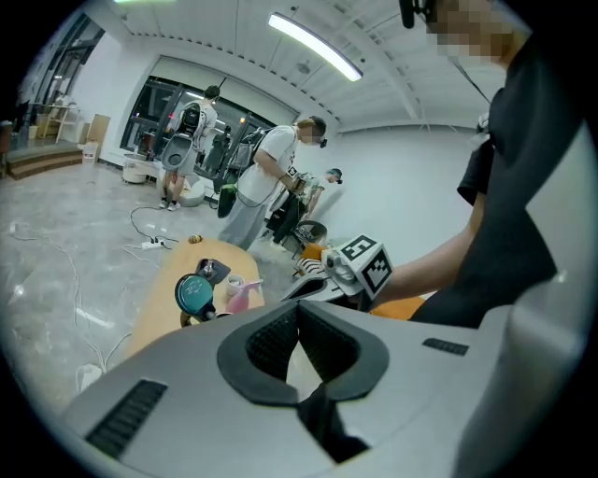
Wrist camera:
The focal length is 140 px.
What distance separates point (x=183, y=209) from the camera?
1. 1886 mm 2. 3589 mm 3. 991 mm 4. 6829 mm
1
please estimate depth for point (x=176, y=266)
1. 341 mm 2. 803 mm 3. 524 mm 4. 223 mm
3
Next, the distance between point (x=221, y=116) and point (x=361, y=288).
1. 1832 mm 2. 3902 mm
2
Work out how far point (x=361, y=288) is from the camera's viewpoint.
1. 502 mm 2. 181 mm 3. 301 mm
2
